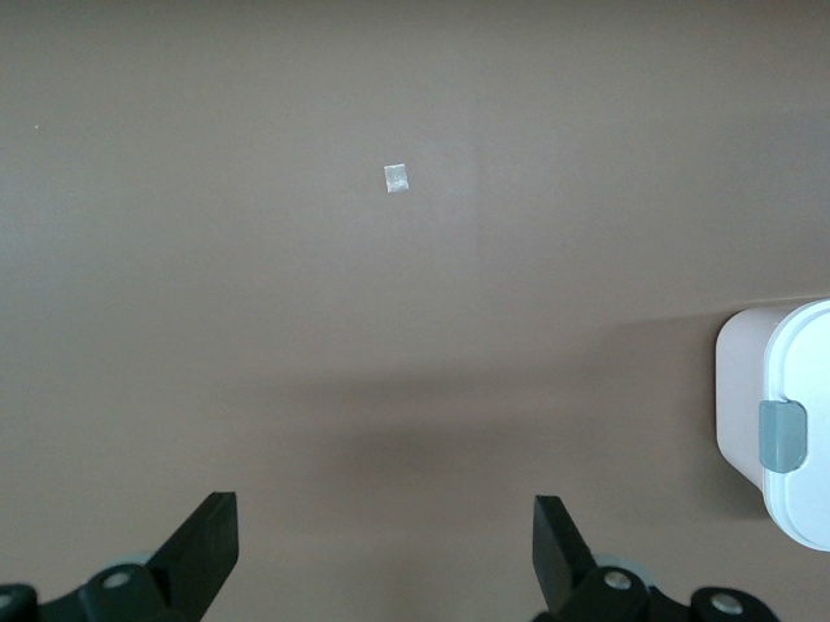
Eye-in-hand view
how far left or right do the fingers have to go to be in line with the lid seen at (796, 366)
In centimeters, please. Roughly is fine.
right 34
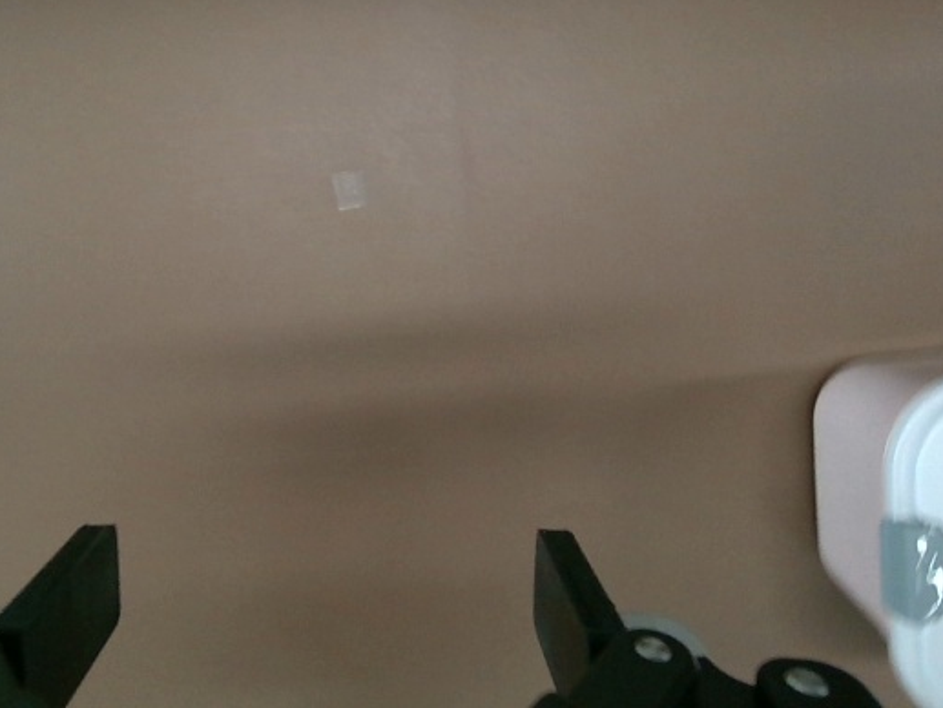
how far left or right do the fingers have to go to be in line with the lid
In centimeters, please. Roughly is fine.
right 34
